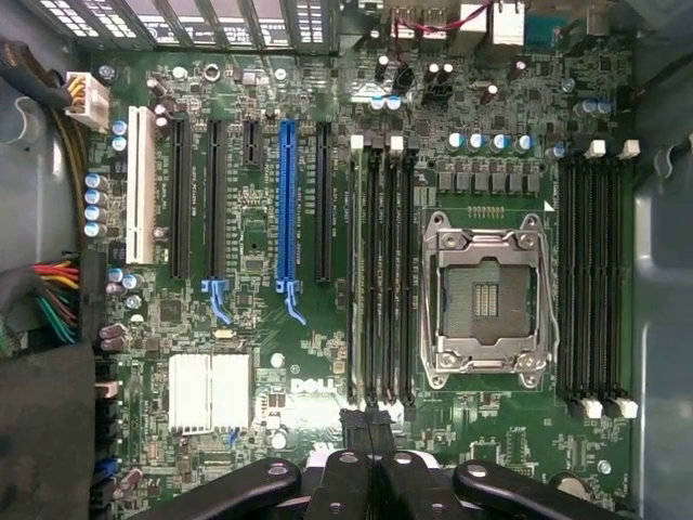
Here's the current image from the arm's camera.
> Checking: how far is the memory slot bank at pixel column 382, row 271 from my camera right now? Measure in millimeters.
about 249 millimeters
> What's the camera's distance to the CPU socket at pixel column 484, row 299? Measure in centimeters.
about 25.0 centimeters
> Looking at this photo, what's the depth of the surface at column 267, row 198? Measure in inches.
about 9.8 inches
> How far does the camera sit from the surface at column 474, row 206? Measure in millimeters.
about 253 millimeters
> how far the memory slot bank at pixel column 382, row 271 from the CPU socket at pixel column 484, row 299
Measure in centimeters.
about 6.2 centimeters
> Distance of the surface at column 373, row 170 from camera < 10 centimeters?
no
